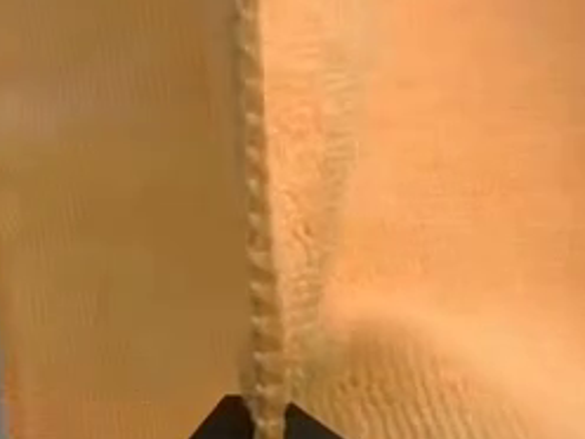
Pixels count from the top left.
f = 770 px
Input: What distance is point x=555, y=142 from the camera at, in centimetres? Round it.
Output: 15 centimetres
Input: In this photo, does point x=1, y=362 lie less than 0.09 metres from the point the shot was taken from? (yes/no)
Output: No
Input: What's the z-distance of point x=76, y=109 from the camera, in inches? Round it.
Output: 7 inches
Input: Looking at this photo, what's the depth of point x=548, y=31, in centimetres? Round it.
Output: 15 centimetres
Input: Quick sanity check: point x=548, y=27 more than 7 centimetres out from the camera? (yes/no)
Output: Yes
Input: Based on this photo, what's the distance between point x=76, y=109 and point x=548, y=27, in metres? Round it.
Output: 0.10 metres
